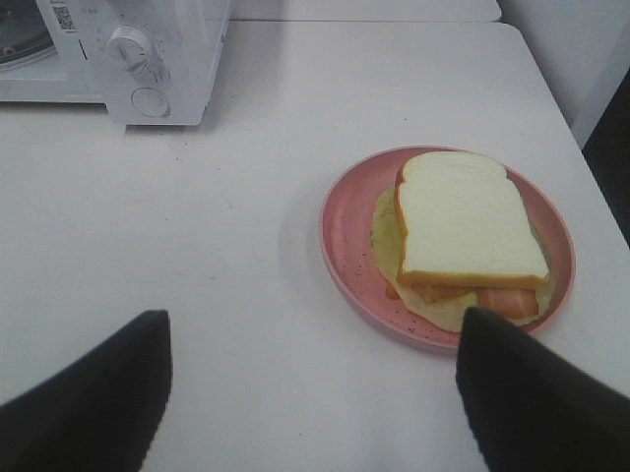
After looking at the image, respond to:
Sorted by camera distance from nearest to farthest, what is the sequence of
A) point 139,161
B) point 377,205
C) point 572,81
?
point 377,205, point 139,161, point 572,81

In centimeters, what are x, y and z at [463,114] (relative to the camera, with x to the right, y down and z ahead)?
(16.9, -11.7, 56.2)

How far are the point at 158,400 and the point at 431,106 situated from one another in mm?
521

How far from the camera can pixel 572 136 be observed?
0.543 metres

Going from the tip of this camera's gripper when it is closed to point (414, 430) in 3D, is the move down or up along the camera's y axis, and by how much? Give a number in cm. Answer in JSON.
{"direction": "down", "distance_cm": 11.4}

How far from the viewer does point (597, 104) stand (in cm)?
55.8

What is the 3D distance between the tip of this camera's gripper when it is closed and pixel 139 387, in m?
0.041

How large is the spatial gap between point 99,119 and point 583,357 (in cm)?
52.2

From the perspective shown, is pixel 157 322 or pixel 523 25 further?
pixel 523 25

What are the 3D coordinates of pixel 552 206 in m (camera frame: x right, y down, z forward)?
(0.210, -0.009, 0.436)

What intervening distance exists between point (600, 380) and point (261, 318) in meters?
0.255

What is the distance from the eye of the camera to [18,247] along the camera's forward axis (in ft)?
1.434

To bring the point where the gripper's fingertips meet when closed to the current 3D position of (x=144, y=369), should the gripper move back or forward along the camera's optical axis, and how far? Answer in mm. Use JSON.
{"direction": "back", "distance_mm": 20}

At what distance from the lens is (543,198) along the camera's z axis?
0.443 meters

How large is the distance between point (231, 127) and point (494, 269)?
320 millimetres

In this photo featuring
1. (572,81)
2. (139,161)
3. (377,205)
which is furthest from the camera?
(572,81)

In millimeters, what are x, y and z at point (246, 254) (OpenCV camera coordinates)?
(-60, 33, 432)

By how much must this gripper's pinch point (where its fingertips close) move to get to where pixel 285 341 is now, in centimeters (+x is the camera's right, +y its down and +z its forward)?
(-2.2, 6.5, 25.7)

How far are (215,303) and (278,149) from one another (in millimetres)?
191

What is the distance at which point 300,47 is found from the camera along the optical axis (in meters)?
0.652

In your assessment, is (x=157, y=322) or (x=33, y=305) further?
(x=33, y=305)

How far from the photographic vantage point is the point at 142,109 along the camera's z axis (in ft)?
1.652

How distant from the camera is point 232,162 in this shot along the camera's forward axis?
1.666 ft

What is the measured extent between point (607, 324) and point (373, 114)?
0.311 meters

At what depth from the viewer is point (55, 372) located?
1.194 feet

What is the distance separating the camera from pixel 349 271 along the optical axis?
41.0 centimetres

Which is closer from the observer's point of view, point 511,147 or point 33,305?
point 33,305
